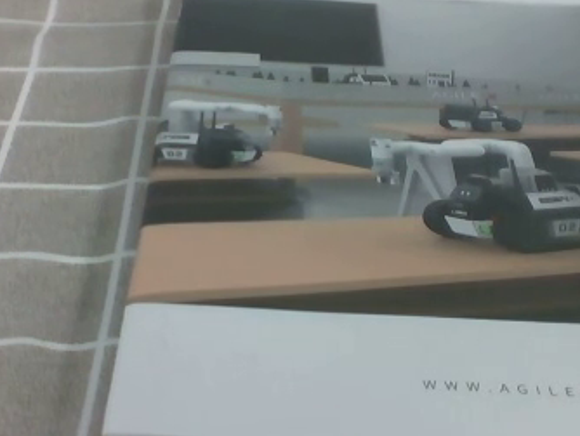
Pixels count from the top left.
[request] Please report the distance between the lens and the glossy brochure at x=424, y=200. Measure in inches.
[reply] Roughly 12.2 inches from the viewpoint.
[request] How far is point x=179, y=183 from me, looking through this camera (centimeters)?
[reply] The depth is 31.7 centimeters.
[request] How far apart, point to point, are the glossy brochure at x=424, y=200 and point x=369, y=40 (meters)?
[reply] Just about 0.097 meters.
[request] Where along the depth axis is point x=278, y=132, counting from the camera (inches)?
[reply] I'd estimate 13.3 inches.
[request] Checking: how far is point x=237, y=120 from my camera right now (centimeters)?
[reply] 34.3 centimeters, roughly.
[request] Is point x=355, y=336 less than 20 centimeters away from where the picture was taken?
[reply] No
